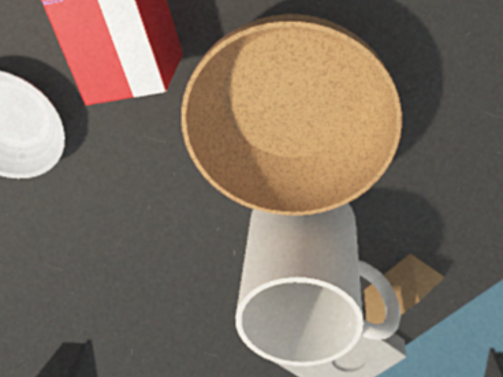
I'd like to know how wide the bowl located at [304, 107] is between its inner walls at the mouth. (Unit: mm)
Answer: 122
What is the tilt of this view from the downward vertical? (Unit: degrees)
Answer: 35
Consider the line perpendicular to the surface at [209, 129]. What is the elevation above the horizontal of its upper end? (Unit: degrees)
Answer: 29
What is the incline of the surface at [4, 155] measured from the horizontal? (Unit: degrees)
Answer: 49
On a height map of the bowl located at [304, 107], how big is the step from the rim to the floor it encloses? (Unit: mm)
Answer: 40
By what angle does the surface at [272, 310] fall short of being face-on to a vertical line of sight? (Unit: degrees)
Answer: 90
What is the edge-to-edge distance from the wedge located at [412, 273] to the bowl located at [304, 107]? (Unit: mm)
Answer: 97
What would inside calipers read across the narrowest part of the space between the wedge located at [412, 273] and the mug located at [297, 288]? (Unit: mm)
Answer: 6
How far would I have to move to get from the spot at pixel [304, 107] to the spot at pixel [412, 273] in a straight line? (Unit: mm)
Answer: 152
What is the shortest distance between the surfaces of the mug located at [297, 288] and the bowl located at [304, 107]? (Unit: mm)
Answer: 7
